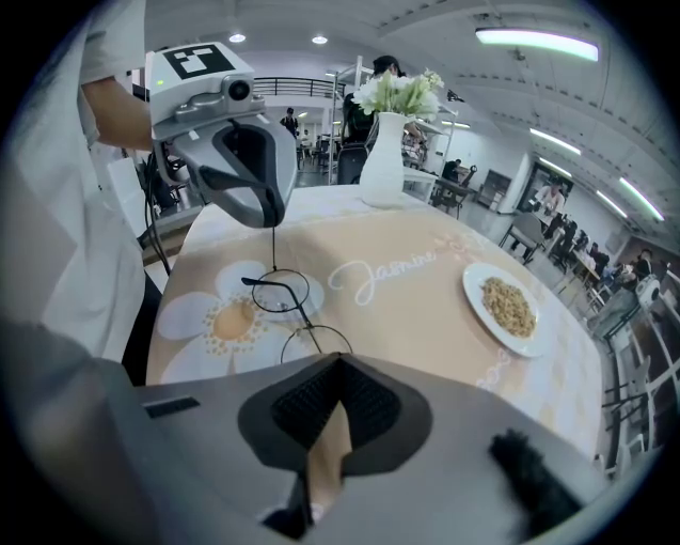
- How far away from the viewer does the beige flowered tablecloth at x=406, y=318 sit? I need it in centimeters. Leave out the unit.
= 14.5
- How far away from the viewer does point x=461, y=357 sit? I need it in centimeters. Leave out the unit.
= 11.5
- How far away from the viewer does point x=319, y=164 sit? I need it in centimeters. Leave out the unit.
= 380.7
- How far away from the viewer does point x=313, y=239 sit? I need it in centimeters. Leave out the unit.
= 23.8
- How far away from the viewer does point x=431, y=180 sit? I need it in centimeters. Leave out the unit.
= 132.8
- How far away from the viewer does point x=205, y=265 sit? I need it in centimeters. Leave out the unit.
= 18.2
